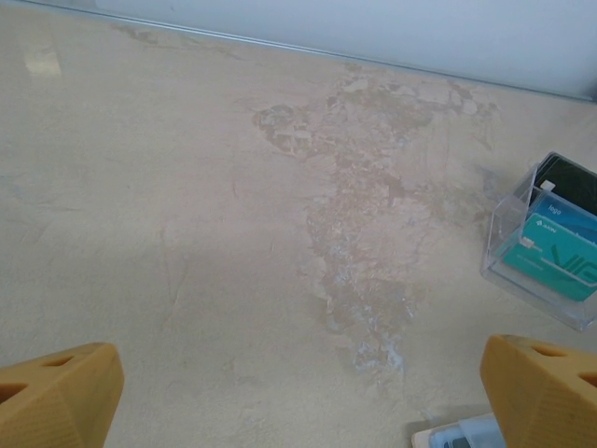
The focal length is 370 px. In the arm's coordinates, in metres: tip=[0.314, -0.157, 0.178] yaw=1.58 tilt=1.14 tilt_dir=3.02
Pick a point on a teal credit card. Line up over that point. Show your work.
Teal credit card: at (550, 254)
Going straight down, the gripper lands at: (223, 438)
Offset right in the image ~ 0.280 m
Offset up in the image ~ 0.153 m
Image right, in the arm's axes = (cos(yaw), sin(yaw)) = (cos(1.58), sin(1.58)) = (-0.009, 1.000)
Image up, in the arm's axes = (-sin(yaw), cos(yaw)) = (-1.000, -0.009)
Move = offset right * image right + offset up * image up = 0.280 * (-0.009, 1.000) + 0.153 * (-1.000, -0.009) = (-0.156, 0.279) m
Target = tip + move = (0.314, -0.157) + (-0.156, 0.279) = (0.158, 0.122) m
Distance to move = sqrt((-0.156)**2 + 0.279**2) = 0.320 m
Lined up already (within 0.02 m)? 0.320 >= 0.02, so no
